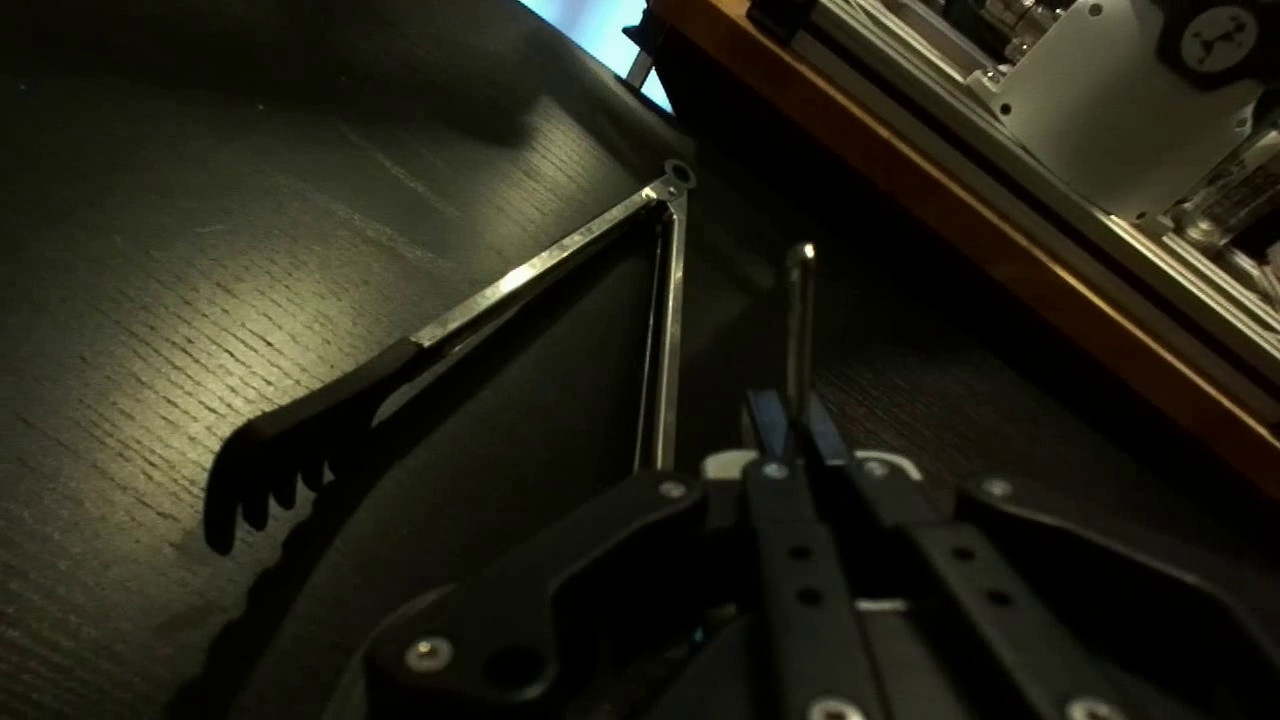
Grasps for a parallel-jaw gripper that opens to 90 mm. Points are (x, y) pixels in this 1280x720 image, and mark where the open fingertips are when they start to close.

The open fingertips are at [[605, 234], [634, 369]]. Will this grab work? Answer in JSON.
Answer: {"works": false, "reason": "too_narrow"}

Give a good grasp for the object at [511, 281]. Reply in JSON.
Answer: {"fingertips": [[545, 240], [691, 353]]}

